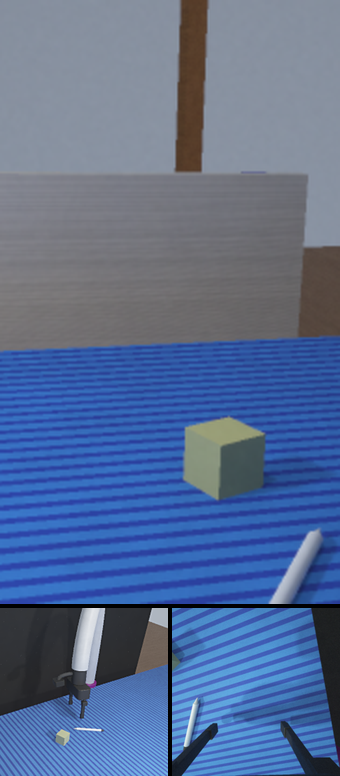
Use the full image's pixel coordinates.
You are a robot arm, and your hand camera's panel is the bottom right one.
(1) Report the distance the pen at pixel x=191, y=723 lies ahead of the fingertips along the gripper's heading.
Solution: Around 15 mm forward.
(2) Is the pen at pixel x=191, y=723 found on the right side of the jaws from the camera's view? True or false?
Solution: false
